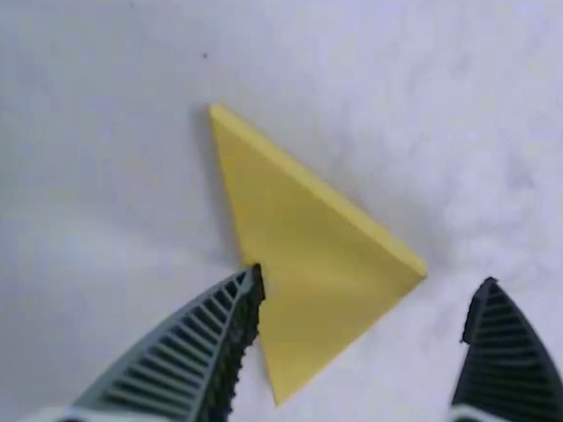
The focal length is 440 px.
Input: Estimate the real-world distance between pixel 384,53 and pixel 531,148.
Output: 45 mm
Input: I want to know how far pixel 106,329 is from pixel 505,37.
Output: 136 mm
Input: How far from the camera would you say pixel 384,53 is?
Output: 102 mm
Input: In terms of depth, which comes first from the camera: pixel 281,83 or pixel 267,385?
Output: pixel 281,83
